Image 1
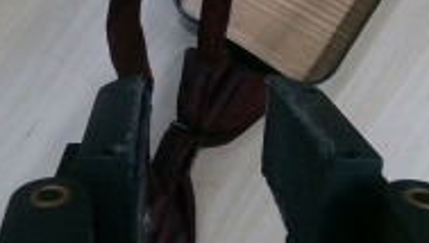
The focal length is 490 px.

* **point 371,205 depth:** 79 mm.
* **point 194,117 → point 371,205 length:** 200 mm.
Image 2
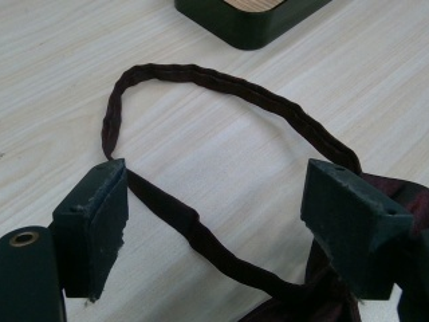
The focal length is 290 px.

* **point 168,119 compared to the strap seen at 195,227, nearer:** The strap seen at 195,227.
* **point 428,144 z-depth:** 183 mm.
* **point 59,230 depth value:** 63 mm.
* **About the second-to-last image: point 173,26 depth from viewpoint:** 292 mm.
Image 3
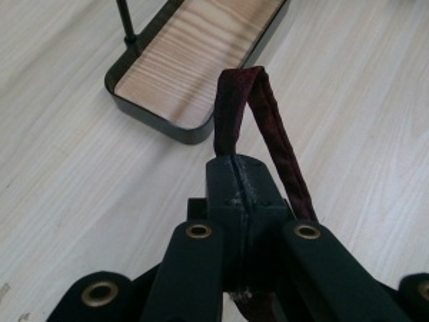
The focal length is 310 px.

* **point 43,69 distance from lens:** 297 mm.
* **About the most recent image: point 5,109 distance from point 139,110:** 133 mm.
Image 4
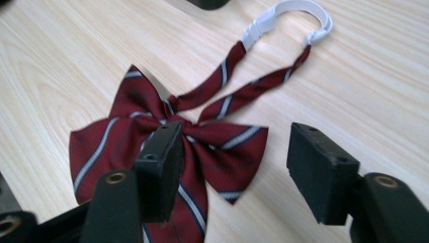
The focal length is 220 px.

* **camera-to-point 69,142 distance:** 178 mm.
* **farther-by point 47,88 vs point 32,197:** 35 mm.
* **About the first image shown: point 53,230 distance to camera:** 63 mm.
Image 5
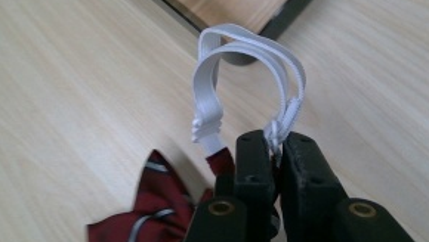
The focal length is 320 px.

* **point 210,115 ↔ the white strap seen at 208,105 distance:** 5 mm.
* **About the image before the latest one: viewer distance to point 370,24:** 182 mm.
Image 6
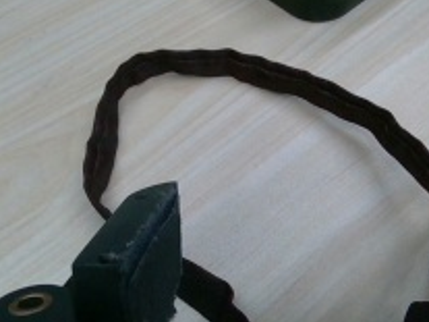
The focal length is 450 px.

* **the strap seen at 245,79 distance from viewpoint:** 199 mm.
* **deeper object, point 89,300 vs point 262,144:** Point 262,144.
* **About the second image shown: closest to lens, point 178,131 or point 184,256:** Point 184,256.
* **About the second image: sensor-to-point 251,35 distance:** 209 mm.
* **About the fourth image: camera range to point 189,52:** 200 mm.
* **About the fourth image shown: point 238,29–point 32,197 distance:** 225 mm.
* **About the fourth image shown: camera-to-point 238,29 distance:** 201 mm.
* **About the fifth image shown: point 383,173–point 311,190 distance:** 145 mm.
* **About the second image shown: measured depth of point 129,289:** 134 mm.
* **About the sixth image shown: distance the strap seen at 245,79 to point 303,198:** 62 mm.
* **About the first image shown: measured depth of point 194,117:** 275 mm.
